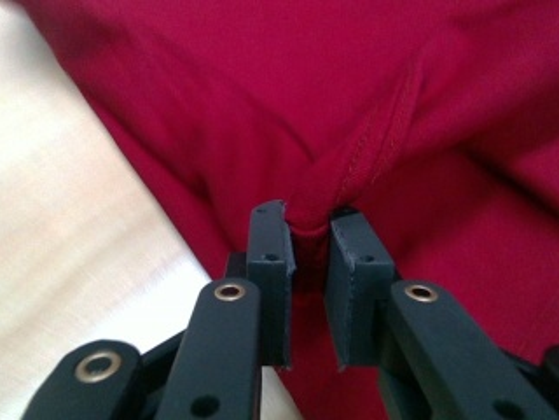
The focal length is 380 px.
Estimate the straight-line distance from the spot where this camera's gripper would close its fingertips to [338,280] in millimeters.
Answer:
31

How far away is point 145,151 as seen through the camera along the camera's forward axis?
15.2cm

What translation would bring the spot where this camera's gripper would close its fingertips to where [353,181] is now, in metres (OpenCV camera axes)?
(0.014, -0.010, 0.000)

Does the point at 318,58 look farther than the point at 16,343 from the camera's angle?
Yes

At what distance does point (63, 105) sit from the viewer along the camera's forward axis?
0.169m

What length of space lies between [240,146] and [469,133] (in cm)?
8.7

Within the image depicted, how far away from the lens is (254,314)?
65 mm

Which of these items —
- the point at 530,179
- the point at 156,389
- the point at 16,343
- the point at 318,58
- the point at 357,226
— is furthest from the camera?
the point at 318,58

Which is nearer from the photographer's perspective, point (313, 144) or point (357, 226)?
point (357, 226)

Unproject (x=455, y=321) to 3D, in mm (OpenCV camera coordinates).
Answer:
(29, 19, 64)

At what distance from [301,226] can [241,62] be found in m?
0.108

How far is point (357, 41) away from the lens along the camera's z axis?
0.179 meters

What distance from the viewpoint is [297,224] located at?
3.72 inches

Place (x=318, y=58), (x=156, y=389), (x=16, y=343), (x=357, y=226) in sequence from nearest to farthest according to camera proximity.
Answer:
(x=156, y=389)
(x=357, y=226)
(x=16, y=343)
(x=318, y=58)

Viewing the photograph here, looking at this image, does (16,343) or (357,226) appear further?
(16,343)

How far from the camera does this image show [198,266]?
0.124 m

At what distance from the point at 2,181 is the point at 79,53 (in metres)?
0.068

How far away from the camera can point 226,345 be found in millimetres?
58

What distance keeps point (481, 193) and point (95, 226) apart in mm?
149

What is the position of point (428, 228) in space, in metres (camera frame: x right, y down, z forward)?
(0.055, 0.007, 0.141)

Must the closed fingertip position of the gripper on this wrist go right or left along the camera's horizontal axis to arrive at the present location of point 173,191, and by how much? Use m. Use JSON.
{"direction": "left", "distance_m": 0.046}

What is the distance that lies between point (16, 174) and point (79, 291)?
6.2 cm

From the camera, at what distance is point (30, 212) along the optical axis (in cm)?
14.2

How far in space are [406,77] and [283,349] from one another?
128mm

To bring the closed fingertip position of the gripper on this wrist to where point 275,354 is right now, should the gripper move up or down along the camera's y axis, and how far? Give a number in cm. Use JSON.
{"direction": "down", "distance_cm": 2.8}

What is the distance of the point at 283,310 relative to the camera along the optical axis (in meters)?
0.078

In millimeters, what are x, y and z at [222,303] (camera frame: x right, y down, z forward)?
(-10, 17, 67)
